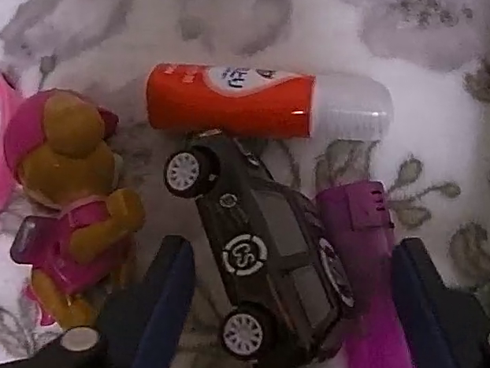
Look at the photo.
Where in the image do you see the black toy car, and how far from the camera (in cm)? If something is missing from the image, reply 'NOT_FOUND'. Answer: 271,258, 11 cm
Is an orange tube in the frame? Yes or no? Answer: Yes
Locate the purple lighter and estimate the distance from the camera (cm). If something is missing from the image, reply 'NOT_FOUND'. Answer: 382,336, 12 cm
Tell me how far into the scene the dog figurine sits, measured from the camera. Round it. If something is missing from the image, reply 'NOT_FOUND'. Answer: Looks like 13 cm.
